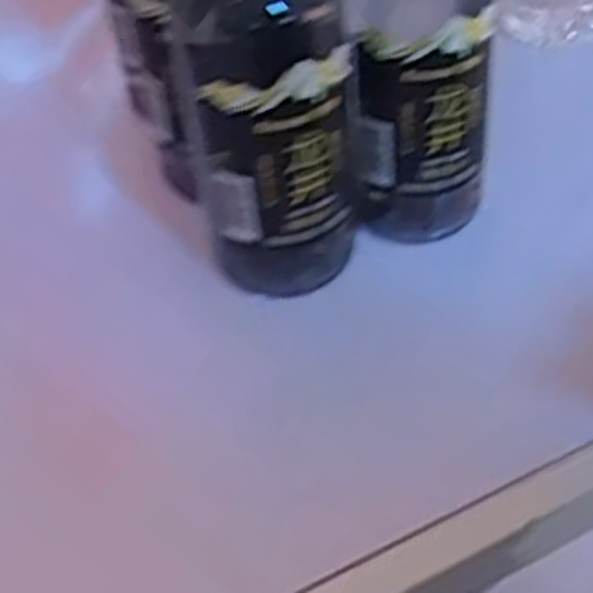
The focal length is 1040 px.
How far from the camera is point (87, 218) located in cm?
49.9

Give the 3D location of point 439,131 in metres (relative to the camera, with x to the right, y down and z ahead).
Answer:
(0.053, -0.061, 0.378)

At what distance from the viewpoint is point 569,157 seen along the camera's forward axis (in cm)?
53.7

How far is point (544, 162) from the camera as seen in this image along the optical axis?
1.788ft

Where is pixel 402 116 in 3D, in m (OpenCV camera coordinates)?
(0.039, -0.066, 0.374)

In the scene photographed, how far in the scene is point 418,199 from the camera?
0.407 meters

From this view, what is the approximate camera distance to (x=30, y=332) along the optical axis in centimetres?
49.9

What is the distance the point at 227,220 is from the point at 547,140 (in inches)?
8.82

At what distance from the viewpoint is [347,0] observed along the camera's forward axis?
34.5cm

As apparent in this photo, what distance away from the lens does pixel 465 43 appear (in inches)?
13.95

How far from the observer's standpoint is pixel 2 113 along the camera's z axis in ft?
1.735

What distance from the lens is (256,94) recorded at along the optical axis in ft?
1.101

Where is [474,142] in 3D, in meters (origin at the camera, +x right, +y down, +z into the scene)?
(0.069, -0.060, 0.398)
